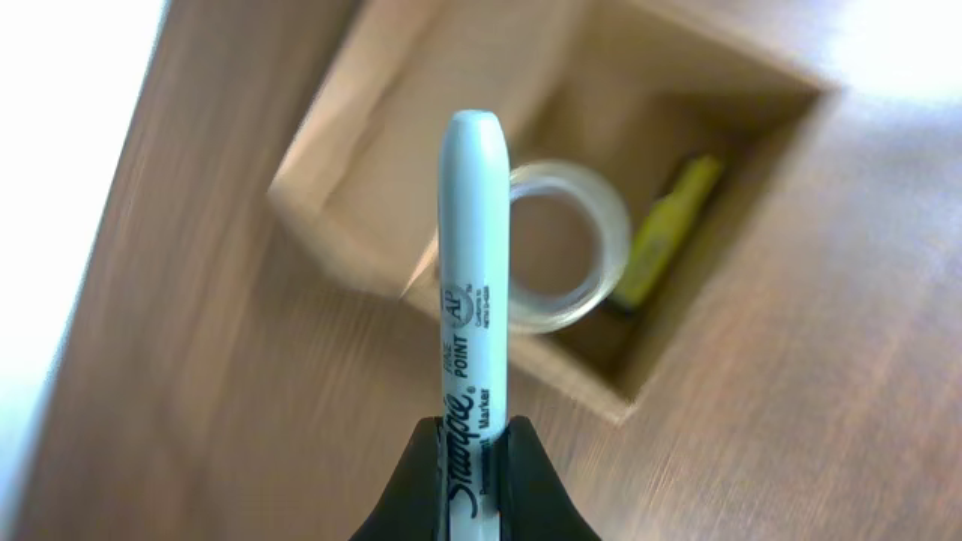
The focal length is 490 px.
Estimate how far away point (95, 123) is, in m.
0.377
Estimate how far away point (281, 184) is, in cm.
33.4
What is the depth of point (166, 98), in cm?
38.6
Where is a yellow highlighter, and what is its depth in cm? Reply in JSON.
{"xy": [666, 226], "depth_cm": 32.2}
